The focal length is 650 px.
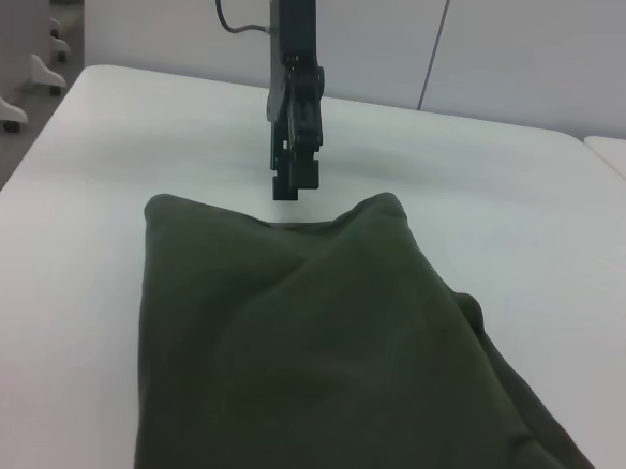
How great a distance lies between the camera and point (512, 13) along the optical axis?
0.778 metres

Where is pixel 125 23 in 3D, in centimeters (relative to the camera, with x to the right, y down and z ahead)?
(-21.1, -23.9, 74.0)

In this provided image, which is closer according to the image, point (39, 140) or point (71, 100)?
point (39, 140)

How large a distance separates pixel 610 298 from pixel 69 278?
385 mm

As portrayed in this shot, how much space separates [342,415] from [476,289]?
18.7 cm

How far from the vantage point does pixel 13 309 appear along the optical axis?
0.365m

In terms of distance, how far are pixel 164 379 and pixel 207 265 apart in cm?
8.9

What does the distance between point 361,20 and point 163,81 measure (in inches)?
9.53

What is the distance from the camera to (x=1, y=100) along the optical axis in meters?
2.222

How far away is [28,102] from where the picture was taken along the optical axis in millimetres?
2517

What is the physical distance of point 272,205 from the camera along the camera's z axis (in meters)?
0.532

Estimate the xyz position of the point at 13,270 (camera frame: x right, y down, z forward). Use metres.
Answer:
(-0.180, 0.022, 0.395)

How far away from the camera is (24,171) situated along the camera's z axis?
0.501 m

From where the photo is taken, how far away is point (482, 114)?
840 millimetres

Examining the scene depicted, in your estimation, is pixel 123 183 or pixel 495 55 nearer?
pixel 123 183

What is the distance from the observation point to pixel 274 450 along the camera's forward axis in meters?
0.301

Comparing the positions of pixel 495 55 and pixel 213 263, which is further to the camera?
pixel 495 55

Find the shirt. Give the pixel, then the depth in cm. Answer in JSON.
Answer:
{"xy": [311, 352], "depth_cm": 35.4}
